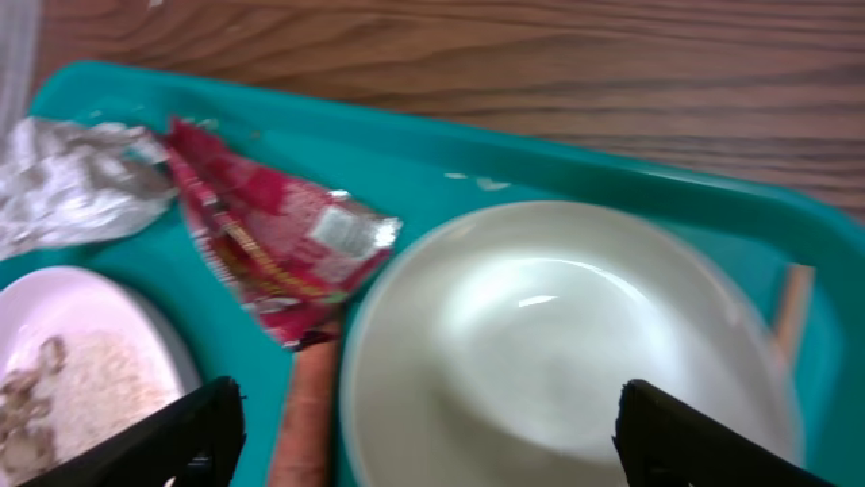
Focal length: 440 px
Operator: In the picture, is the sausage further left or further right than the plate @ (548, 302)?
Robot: Left.
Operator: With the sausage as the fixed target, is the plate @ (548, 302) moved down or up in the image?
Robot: Down.
